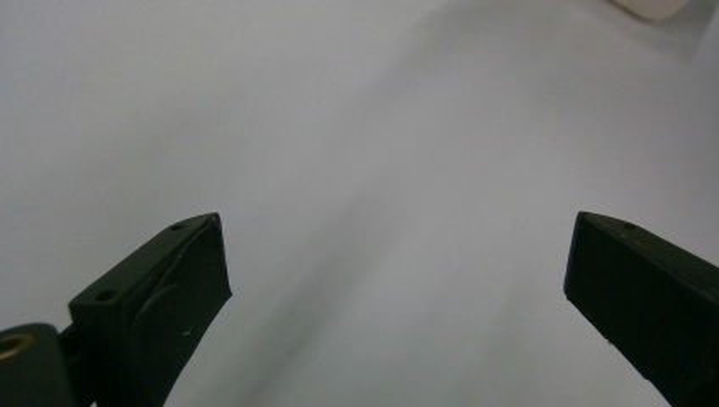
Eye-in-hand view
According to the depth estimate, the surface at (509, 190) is 205 mm from the camera.
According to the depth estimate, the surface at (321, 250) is 170 mm from the camera.
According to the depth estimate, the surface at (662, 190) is 227 mm from the camera.
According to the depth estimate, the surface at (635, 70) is 277 mm from the camera.
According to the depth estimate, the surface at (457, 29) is 260 mm from the camera.
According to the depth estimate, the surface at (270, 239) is 168 mm from the camera.
